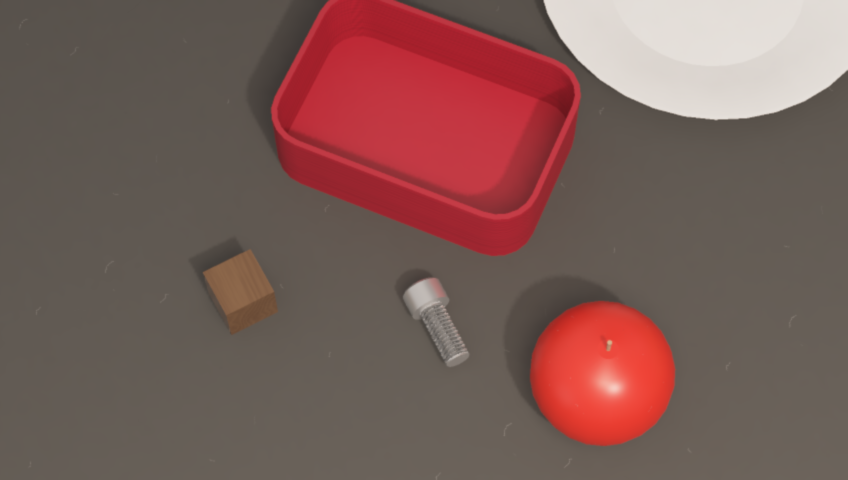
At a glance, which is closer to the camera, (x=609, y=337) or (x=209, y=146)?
(x=609, y=337)

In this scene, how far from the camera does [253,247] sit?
1.149 metres

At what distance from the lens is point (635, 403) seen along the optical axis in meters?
1.036

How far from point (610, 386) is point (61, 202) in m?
0.374

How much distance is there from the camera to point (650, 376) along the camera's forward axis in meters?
1.038

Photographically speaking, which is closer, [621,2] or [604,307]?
[604,307]

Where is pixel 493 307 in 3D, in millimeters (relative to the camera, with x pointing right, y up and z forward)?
(43, -42, 1132)

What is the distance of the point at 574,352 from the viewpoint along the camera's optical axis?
1.039m

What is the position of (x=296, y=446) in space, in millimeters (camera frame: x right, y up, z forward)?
(-76, -123, 1095)

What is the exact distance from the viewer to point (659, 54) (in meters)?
1.202

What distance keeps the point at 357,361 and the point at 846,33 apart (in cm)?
38.5

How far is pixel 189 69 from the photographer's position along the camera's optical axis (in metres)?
1.203

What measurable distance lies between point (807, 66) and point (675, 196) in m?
0.124

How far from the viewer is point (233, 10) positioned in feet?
4.008

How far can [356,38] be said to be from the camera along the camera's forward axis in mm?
1209

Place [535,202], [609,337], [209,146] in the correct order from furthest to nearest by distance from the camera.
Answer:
[209,146]
[535,202]
[609,337]

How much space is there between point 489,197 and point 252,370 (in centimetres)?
18.5
